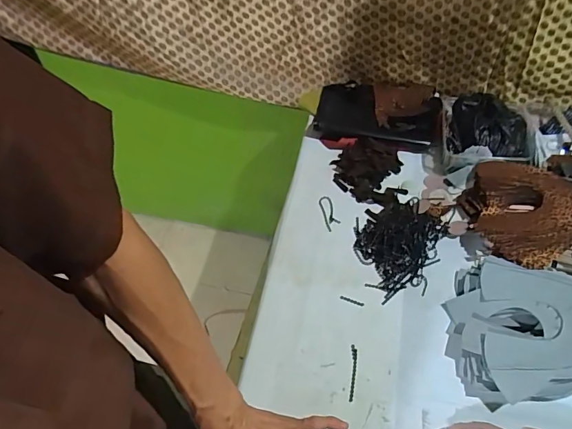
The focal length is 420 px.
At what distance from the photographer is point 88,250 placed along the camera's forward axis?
339 millimetres

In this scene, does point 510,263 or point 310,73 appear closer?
point 510,263

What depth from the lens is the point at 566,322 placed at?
54.0cm

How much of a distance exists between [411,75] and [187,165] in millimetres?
802

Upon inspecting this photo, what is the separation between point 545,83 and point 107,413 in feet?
3.10

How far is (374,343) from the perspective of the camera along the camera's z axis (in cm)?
61.0

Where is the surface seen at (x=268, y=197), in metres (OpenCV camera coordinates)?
(-0.059, -0.059, 1.467)

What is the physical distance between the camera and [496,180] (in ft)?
2.27

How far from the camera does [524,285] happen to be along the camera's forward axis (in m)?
0.59

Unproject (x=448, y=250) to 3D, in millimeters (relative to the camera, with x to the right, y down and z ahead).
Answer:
(281, 63, 697)

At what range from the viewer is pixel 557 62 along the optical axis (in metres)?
0.79

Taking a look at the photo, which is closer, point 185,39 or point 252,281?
point 185,39

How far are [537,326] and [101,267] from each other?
1.882 feet

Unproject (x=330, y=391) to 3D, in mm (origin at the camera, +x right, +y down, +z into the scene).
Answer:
(62, 244, 572)

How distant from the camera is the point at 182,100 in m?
1.26

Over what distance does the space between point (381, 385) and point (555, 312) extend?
0.880 ft

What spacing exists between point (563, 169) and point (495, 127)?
14.1 cm

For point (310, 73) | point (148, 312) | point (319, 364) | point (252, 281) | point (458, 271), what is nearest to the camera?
point (148, 312)

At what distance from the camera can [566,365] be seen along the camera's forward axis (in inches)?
20.15

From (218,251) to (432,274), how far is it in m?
1.10

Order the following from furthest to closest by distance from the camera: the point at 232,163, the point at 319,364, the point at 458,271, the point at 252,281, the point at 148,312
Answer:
the point at 252,281
the point at 232,163
the point at 458,271
the point at 319,364
the point at 148,312

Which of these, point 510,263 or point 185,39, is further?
point 185,39

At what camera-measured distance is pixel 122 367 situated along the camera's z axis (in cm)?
36.1
